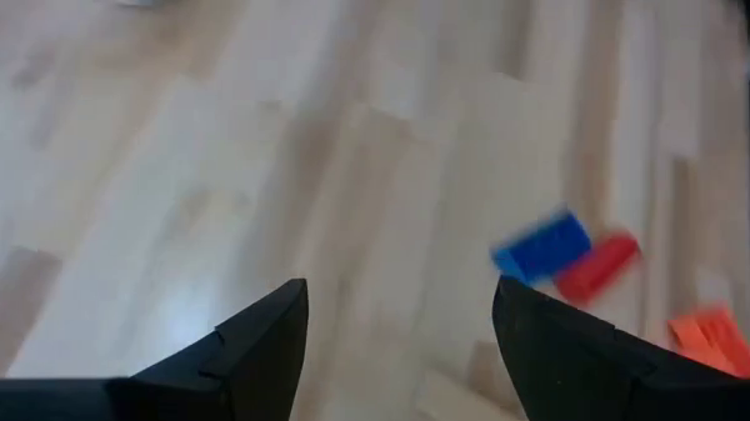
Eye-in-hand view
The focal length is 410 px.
Question: What is the separation between the fingertips and the blue block?
A: 73.4 centimeters B: 138.3 centimeters C: 38.9 centimeters D: 20.7 centimeters
Answer: D

